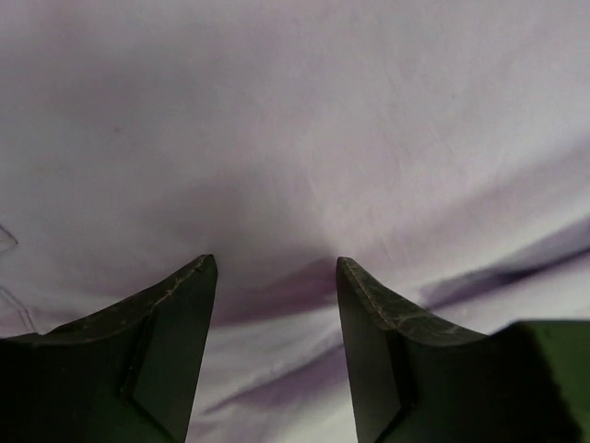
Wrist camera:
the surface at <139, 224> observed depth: 0.14 meters
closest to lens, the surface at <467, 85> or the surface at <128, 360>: the surface at <128, 360>
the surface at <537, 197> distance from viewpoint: 0.16 meters
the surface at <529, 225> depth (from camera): 0.17 meters
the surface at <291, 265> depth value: 0.16 meters
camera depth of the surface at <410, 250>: 0.16 meters
